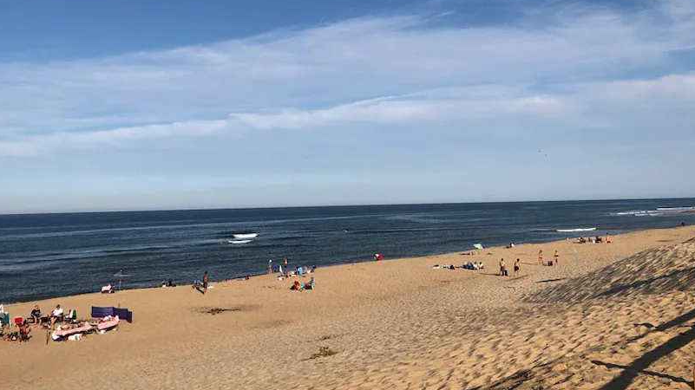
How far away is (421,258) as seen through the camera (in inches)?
1768

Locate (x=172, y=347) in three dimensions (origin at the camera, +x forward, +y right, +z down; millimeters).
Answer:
(19490, -6233, 5431)

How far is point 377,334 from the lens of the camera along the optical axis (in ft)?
57.6

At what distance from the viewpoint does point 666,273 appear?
1651 cm

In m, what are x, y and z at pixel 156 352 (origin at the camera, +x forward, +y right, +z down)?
(18.87, -6.57, 5.44)

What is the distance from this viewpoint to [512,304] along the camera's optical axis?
20.7 metres

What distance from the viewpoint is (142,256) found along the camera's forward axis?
5569 cm

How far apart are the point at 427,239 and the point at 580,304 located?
51494 millimetres

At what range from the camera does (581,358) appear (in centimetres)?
867

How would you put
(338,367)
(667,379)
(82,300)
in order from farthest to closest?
1. (82,300)
2. (338,367)
3. (667,379)

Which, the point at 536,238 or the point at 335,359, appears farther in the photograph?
the point at 536,238

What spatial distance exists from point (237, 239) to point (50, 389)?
6029cm

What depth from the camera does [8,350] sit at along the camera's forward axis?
20124 mm

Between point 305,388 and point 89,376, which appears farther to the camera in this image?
point 89,376

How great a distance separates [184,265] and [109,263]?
28.8ft

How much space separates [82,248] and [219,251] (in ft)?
70.2

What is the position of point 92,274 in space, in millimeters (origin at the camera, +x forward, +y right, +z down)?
(44121, -20433, 6396)

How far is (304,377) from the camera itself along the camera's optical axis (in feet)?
42.1

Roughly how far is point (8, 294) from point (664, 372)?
39.0 m

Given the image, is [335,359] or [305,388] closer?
[305,388]

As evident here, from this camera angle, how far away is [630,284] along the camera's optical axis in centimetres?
1703

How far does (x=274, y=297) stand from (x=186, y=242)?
4630cm

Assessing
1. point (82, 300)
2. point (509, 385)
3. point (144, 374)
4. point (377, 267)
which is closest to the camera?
point (509, 385)
